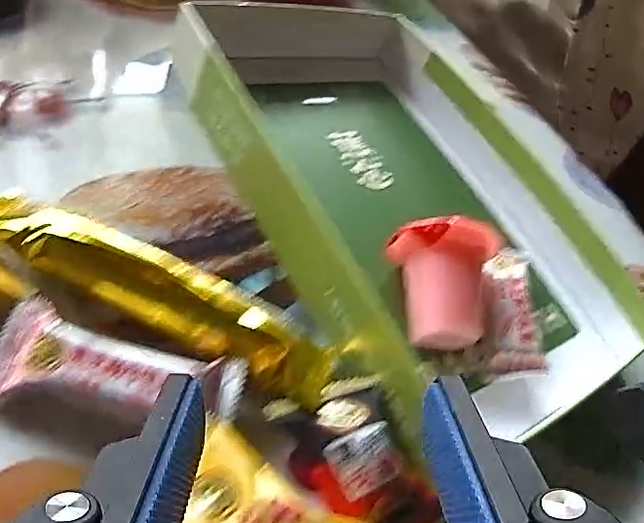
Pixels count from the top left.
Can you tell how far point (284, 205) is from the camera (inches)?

approximately 9 in

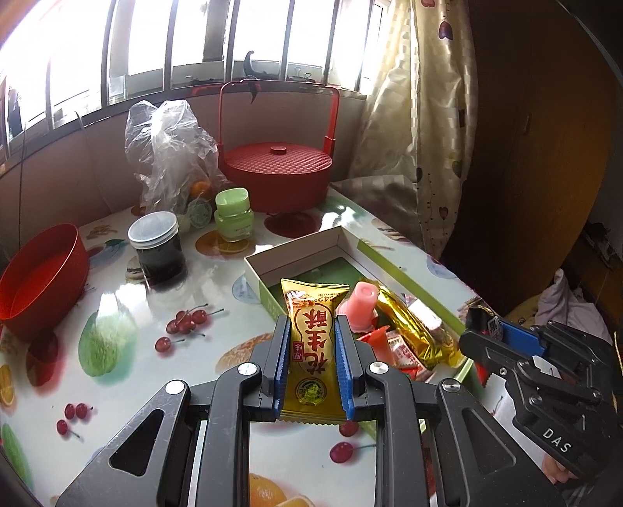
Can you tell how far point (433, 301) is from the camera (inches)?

approximately 10 in

